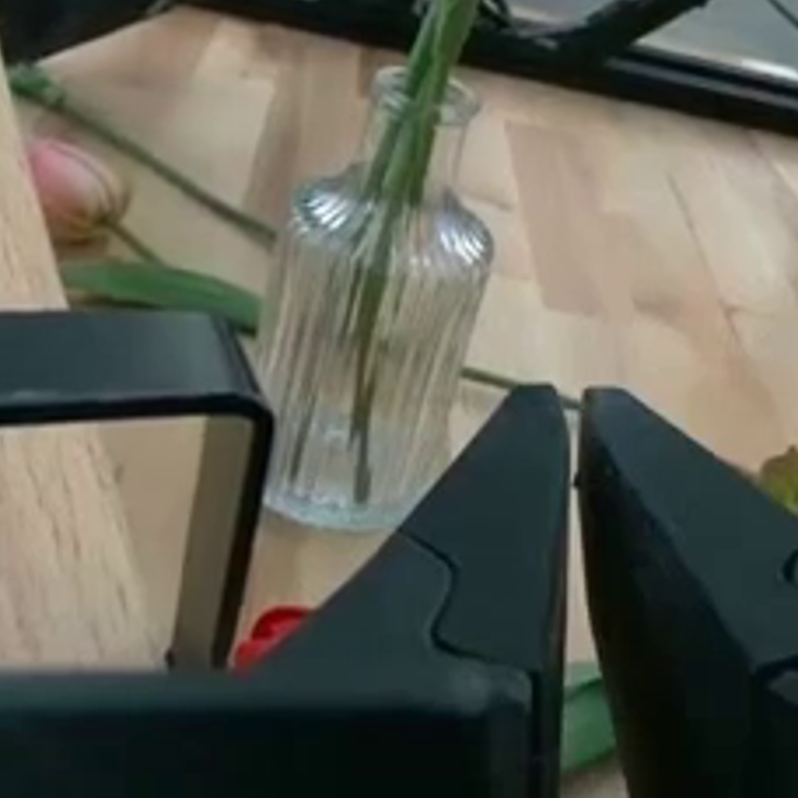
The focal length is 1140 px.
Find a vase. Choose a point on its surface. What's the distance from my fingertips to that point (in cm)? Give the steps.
Where the fingertips would meet: pixel (577, 436), depth ≈ 11.0 cm
Vase: pixel (379, 257), depth ≈ 31.3 cm
Forward = object depth - fingertip depth = 31.3 - 11.0 = 20.3 cm
Right of the fingertips ≈ -3.5 cm
Down from the fingertips ≈ -1.4 cm
Straight-line distance = √(forward² + right² + down²) = √(20.3² + (-3.5)² + (-1.4)²) = 20.6 cm
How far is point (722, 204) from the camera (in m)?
0.678
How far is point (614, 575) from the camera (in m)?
0.087
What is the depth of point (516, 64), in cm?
80.6
